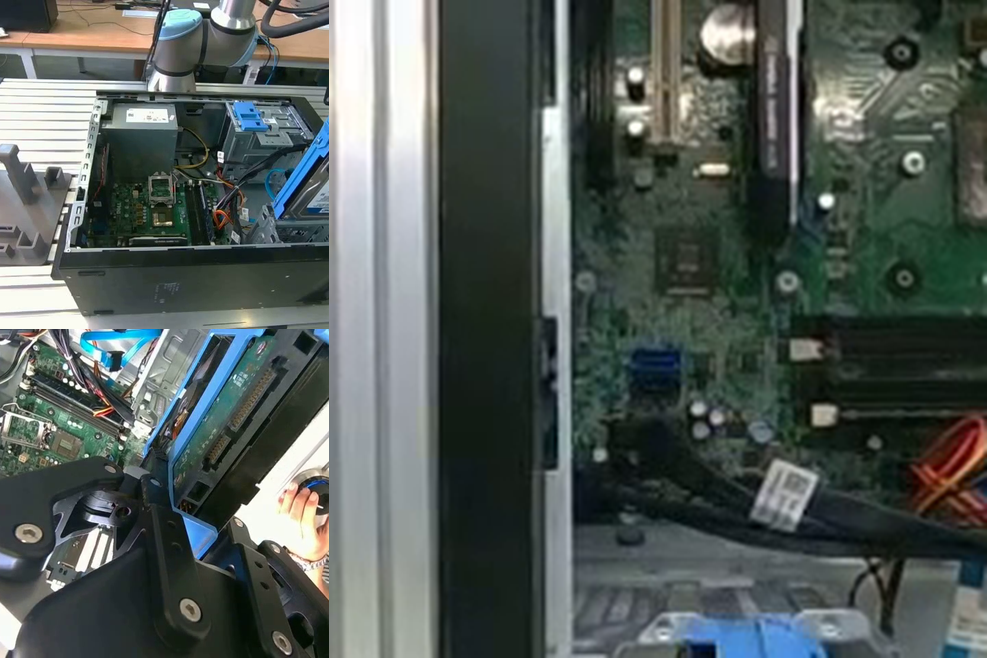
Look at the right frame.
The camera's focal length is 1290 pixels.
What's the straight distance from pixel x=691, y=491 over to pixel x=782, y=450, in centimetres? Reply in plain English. I'd say 6.3 cm.
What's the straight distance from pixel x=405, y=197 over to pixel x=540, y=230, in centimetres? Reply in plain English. I'd say 18.8 cm.
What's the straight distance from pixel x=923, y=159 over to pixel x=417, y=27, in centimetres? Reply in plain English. I'd say 17.9 cm.
